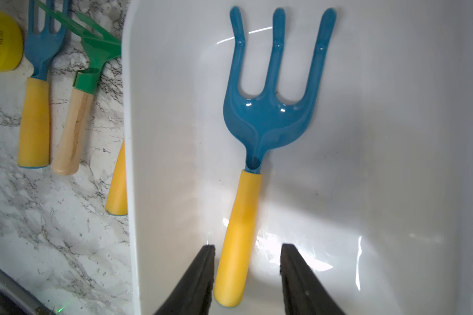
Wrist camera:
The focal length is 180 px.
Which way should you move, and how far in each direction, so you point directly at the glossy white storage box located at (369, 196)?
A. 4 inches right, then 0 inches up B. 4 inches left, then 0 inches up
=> A
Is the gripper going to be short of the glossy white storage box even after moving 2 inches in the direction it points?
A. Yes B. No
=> B
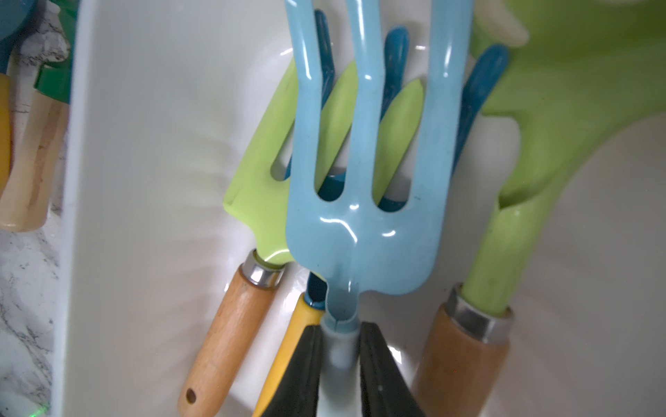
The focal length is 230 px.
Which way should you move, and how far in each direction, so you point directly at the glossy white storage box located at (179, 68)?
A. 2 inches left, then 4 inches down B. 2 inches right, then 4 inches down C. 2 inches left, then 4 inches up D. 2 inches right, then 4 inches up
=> C
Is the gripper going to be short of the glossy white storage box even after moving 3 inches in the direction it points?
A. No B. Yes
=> A
